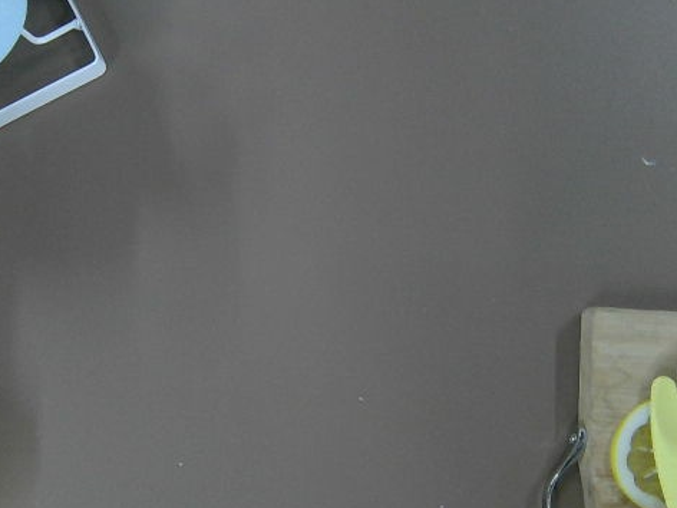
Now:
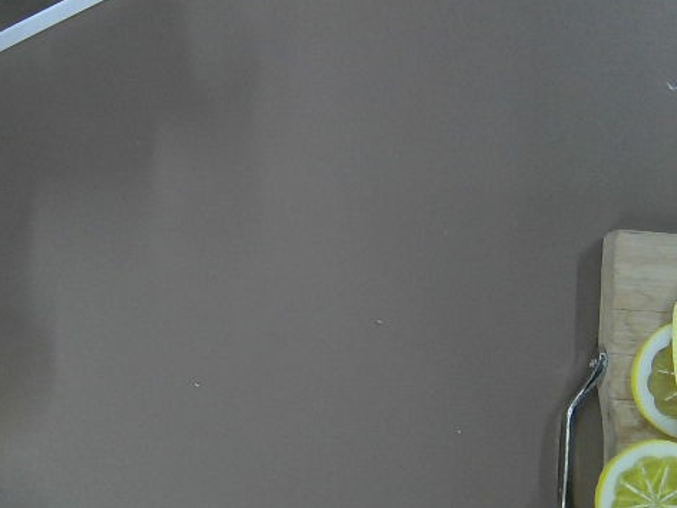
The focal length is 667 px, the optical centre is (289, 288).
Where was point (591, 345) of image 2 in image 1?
[571, 420]
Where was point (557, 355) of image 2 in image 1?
[537, 430]
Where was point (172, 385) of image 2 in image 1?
[157, 465]
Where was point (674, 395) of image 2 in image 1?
[653, 472]
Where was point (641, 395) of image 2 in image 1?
[621, 472]
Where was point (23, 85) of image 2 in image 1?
[6, 168]
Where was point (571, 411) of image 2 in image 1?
[552, 486]
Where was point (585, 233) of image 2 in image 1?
[564, 307]
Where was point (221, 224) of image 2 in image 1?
[203, 304]
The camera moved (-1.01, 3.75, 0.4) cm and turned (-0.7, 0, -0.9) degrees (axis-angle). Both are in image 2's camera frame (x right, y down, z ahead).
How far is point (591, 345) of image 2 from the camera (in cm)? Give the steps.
Match in image 1: (571, 420)
Lens distortion: small
With the camera's turn undone = (571, 420) rotated by (0.7, 0, 0.9) degrees = (568, 416)
Parallax in y = 416 − 345 = 71 px
Pixels from centre = 416 − 288 = 128 px
Depth = (focal length × move down − pixels from centre × move ahead) ÷ parallax = (667 × 3.75 − 128 × 0.4) ÷ 71 = (2501.25 − 51.2) ÷ 71 = 2450.05 ÷ 71 = 34.5 cm
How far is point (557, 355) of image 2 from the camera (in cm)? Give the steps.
Match in image 1: (537, 430)
Lens distortion: small
With the camera's turn undone = (537, 430) rotated by (0.7, 0, 0.9) degrees = (534, 425)
Parallax in y = 425 − 355 = 70 px
Pixels from centre = 425 − 288 = 137 px
Depth = (focal length × move down − pixels from centre × move ahead) ÷ parallax = (667 × 3.75 − 137 × 0.4) ÷ 70 = (2501.25 − 54.8) ÷ 70 = 2446.45 ÷ 70 = 34.9 cm
